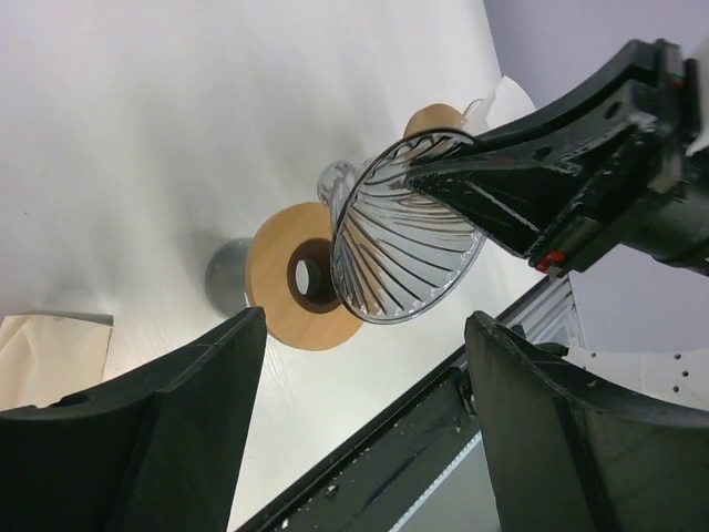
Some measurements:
Q1. Please estimate how far the round wooden disc @ (311, 320) lies ahead of the gripper tips along its pointing axis. Tell me briefly.
A1. 11 cm from the fingertips.

Q2. The round wooden disc @ (311, 320), left of the hand or right of it? Tell me briefly.
A2. Left.

